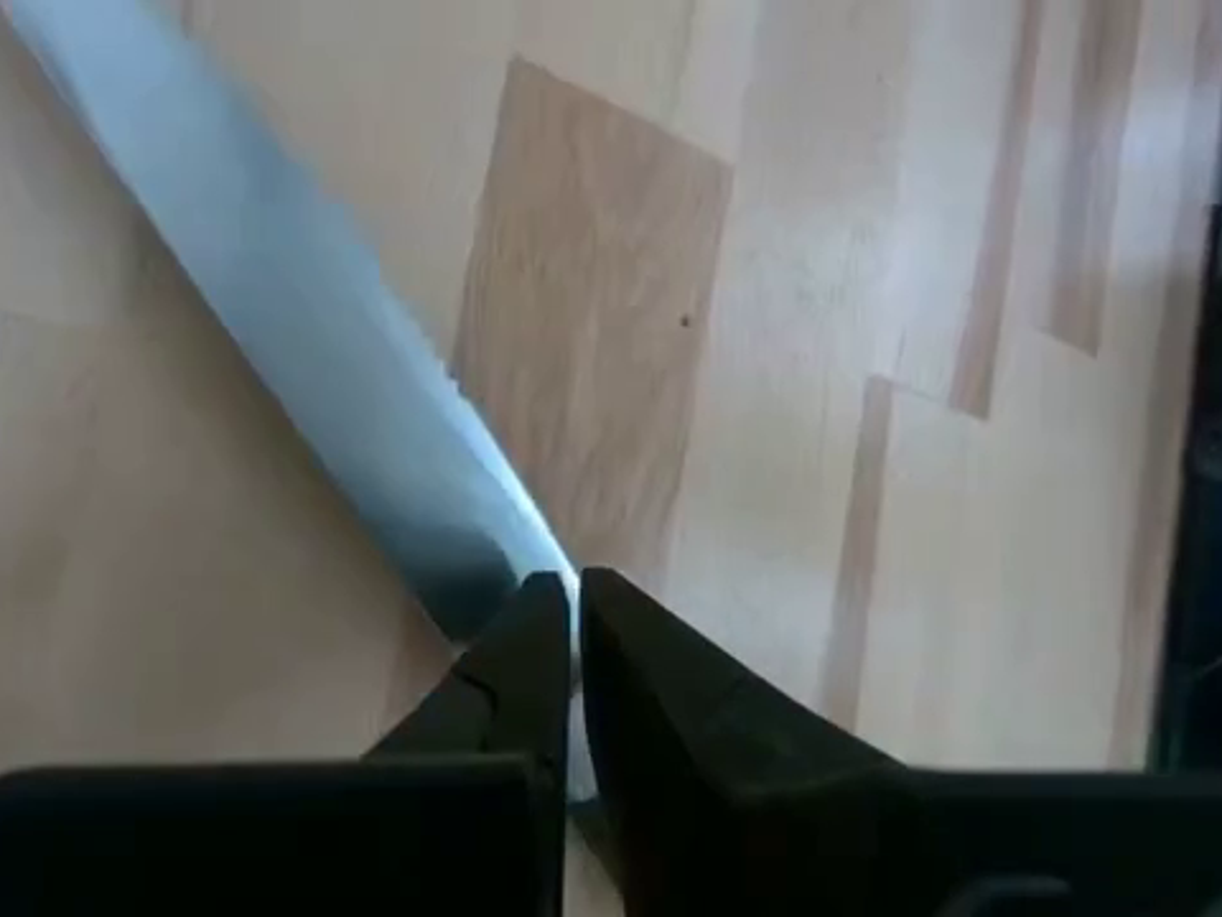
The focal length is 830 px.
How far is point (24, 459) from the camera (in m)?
0.094
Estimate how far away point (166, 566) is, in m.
0.101
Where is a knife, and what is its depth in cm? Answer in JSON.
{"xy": [273, 253], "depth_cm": 10.0}
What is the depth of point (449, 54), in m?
0.120
